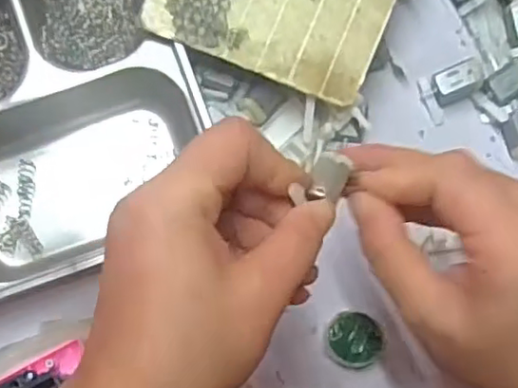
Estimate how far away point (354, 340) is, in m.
0.351
